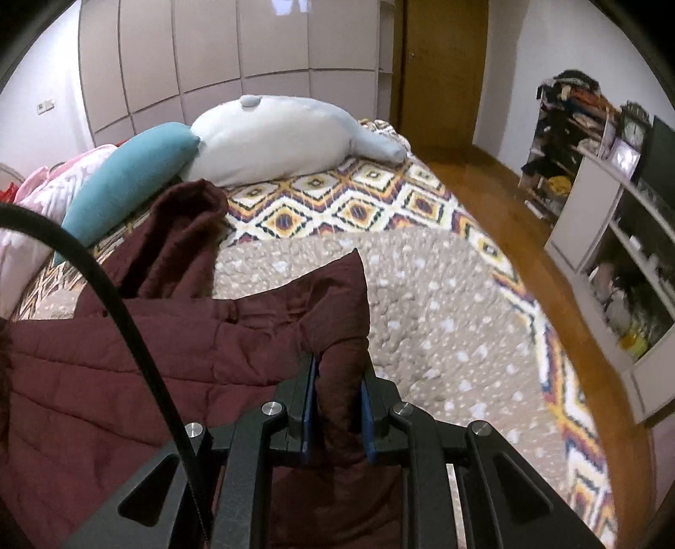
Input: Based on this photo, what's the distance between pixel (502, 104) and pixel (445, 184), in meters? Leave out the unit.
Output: 1.26
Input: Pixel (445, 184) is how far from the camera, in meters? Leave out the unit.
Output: 1.64
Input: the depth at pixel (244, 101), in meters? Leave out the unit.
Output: 0.41
